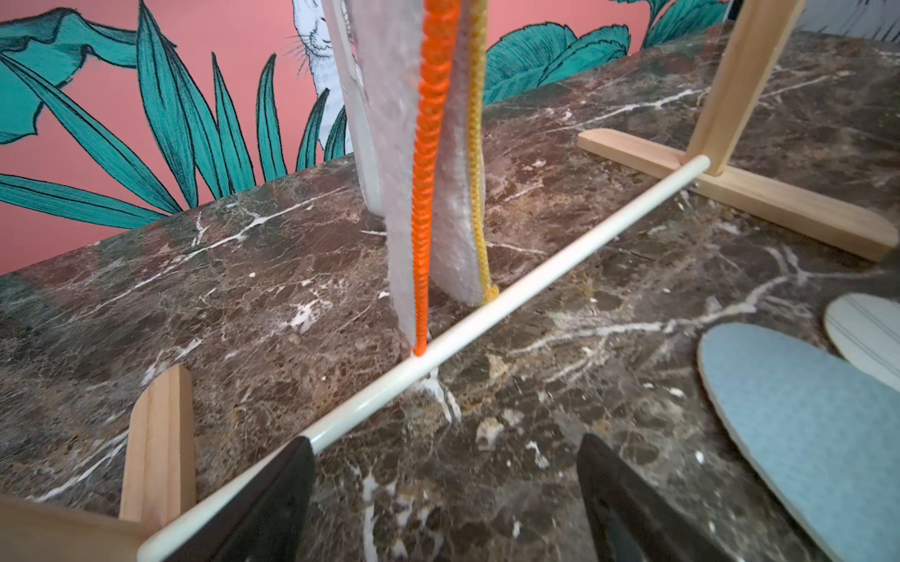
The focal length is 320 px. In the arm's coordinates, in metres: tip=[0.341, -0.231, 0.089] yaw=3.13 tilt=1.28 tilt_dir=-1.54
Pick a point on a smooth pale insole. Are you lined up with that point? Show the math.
Smooth pale insole: at (811, 418)
Spot straight below the gripper: (469, 512)
Gap right in the image ~ 0.160 m
Gap up in the image ~ 0.026 m
Image right, in the arm's axes = (cos(yaw), sin(yaw)) = (cos(3.13), sin(3.13)) = (-1.000, 0.012)
Image up, in the arm's axes = (-sin(yaw), cos(yaw)) = (-0.012, -1.000)
Move = gap right * image right + gap up * image up = 0.160 * (-1.000, 0.012) + 0.026 * (-0.012, -1.000) = (-0.160, -0.024) m
Goal = tip + move = (0.341, -0.231) + (-0.160, -0.024) = (0.181, -0.255) m
Length of the move = sqrt((-0.160)**2 + (-0.024)**2) = 0.162 m
Lined up (within 0.02 m)? 0.162 >= 0.02, so no
